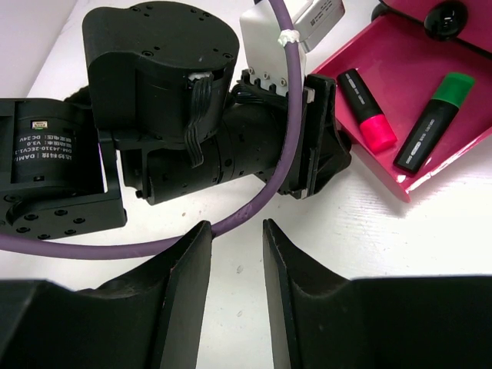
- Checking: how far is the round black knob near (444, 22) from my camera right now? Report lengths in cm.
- 24.0 cm
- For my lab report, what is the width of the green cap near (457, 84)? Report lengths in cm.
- 2.5 cm
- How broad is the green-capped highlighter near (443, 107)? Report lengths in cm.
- 2.5 cm
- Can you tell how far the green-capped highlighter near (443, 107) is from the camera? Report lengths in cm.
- 28.5 cm
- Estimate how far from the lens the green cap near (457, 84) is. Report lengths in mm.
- 286 mm
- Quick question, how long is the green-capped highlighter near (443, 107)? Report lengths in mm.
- 107 mm
